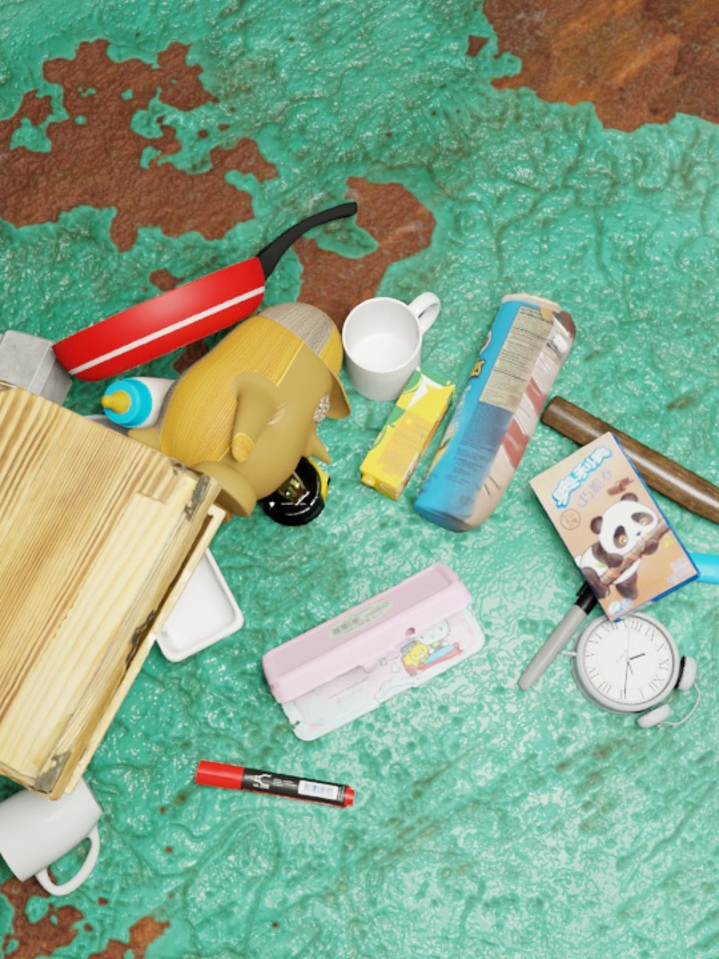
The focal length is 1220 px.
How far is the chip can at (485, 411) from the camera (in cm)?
116.0
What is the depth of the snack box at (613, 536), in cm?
110.2
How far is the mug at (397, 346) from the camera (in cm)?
117.5
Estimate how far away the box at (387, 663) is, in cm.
112.7
